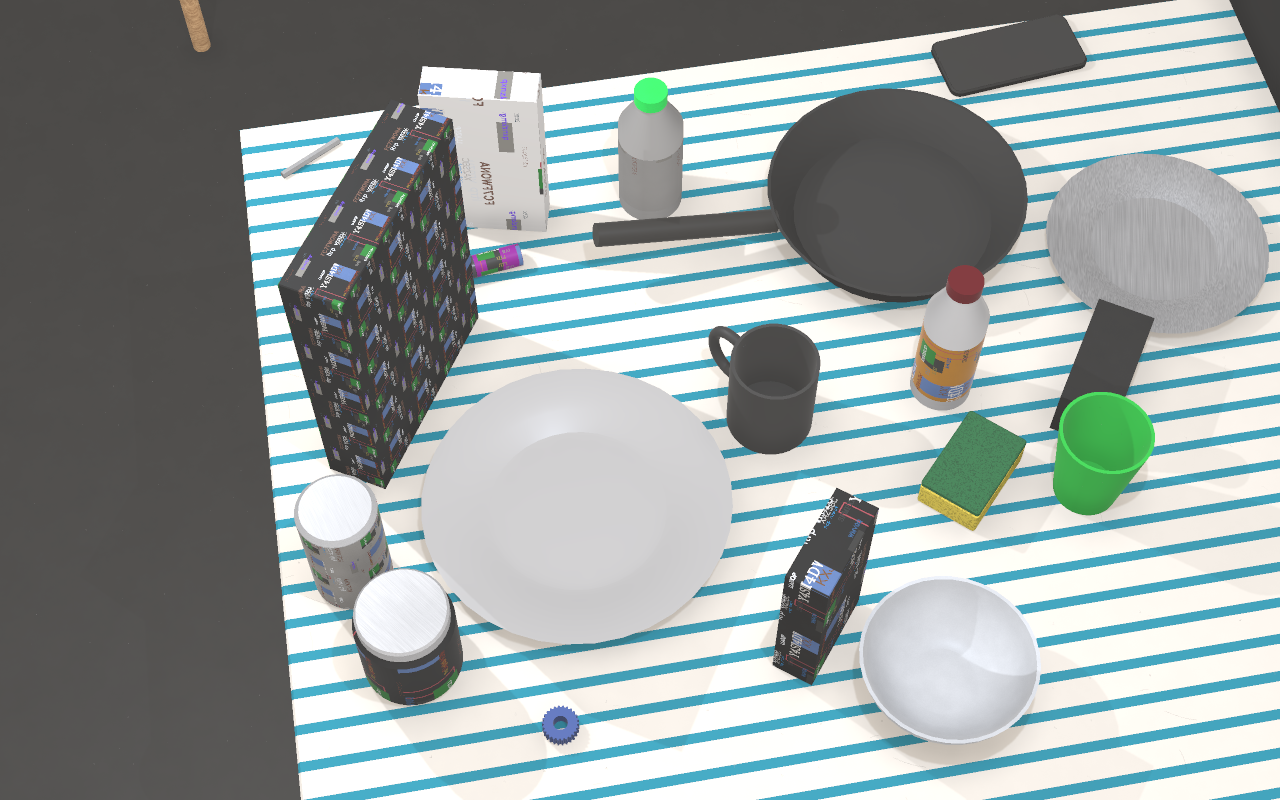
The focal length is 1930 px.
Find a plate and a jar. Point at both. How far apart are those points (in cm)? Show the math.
Plate: pixel (576, 506), depth ~ 166.0 cm
Jar: pixel (407, 636), depth ~ 149.5 cm
Offset in the image plane ~ 15.5 cm
Depth offset = 166.0 - 149.5 = 16.5 cm
Distance = sqrt(offset in the image plane**2 + depth offset**2) = sqrt(15.5**2 + 16.5**2) = 22.6 cm
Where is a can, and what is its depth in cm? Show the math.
Position in the image: (341, 536)
Opposite edges: (305, 553), (382, 527)
Apparent size = sqrt((382 - 305)**2 + (553 - 527)**2) = 81 px
Actual size ~ 6.4 cm
Distance from the camera = focal length * actual size / apparent size = 1930 * 6.4 / 81 = 152.5 cm
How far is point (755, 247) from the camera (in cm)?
180.6
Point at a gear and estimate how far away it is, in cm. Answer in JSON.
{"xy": [563, 733], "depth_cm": 154.6}
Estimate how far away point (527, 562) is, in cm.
163.3
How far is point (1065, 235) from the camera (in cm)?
179.7
